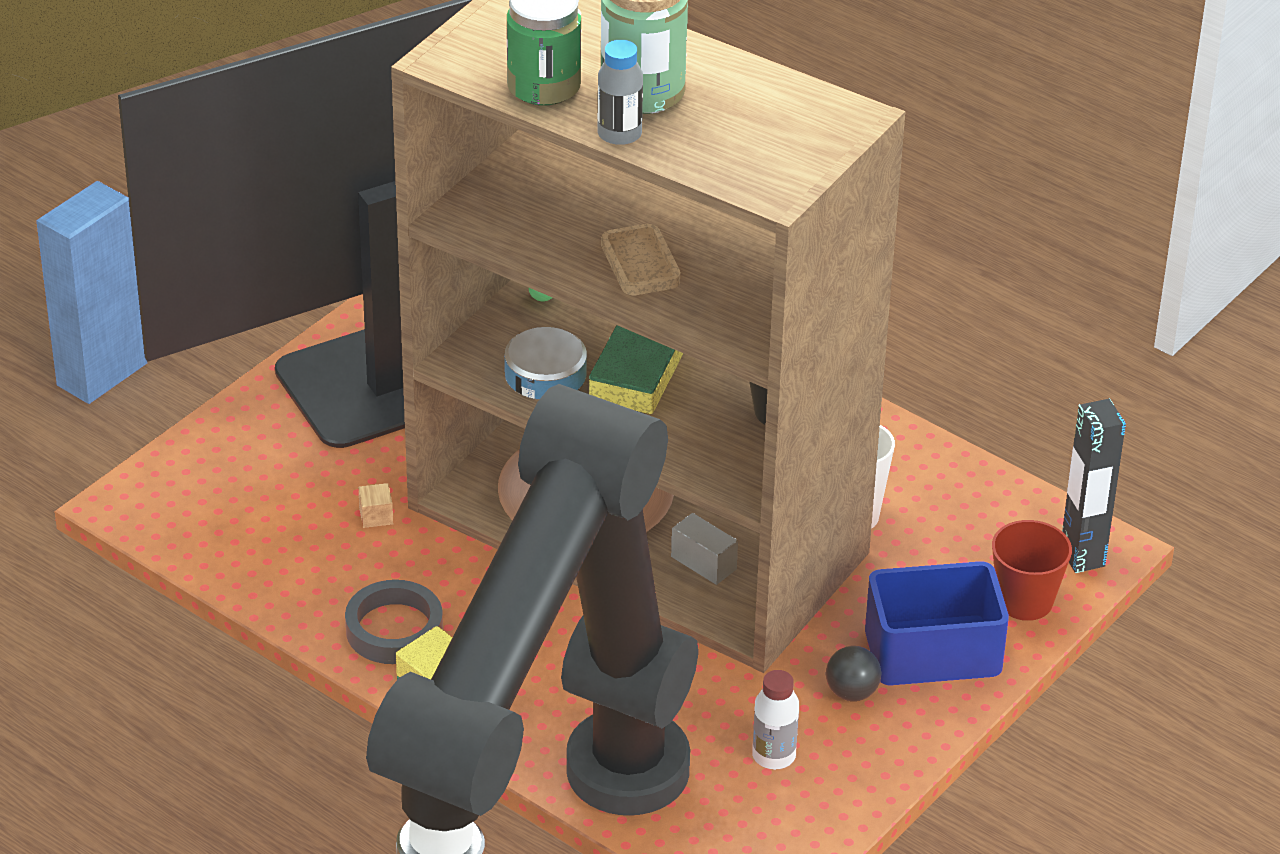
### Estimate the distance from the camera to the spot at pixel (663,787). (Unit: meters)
3.42

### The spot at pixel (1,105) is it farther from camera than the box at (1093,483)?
Yes

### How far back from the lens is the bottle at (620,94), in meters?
3.25

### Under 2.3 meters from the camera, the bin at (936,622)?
No

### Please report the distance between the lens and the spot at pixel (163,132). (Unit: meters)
3.55

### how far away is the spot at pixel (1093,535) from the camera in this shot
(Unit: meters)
3.67

